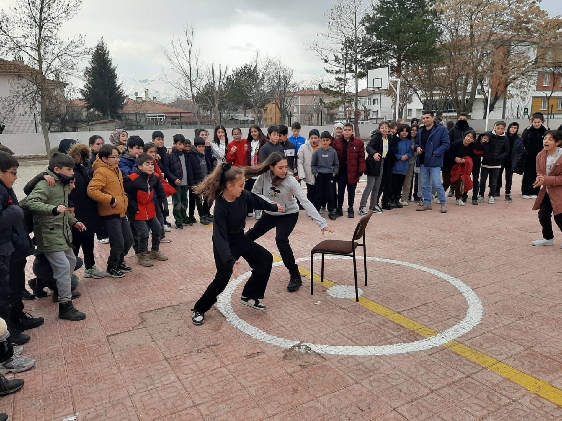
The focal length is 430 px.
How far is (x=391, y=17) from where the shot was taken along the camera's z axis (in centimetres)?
3359

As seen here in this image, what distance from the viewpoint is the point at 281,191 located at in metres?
5.23

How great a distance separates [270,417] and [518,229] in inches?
275

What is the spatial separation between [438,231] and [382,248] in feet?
5.51

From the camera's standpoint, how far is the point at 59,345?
4004 mm

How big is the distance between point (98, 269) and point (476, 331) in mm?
5048

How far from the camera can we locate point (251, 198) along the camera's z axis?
4.67 meters

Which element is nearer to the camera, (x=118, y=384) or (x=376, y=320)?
(x=118, y=384)

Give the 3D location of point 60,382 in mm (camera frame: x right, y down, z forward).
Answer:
(-1769, 1380, 3418)

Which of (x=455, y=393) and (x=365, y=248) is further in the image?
(x=365, y=248)

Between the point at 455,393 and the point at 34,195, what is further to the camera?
the point at 34,195

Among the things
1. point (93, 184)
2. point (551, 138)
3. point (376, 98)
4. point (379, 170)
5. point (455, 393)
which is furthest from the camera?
point (376, 98)

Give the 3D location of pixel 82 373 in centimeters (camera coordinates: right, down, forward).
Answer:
(-165, 136, 353)

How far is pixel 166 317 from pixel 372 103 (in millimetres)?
56005

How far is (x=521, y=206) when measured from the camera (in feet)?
34.0

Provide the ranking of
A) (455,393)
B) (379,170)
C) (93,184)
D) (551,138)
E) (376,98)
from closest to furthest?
(455,393) → (93,184) → (551,138) → (379,170) → (376,98)

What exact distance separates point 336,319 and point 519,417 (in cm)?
188

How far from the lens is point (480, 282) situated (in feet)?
17.8

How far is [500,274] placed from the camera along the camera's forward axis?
5727mm

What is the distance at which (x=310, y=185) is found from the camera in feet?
31.0

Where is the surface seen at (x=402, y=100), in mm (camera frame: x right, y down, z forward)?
(12015, -10935, 42125)

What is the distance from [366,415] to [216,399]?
1.10 meters

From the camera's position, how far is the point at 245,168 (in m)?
5.05
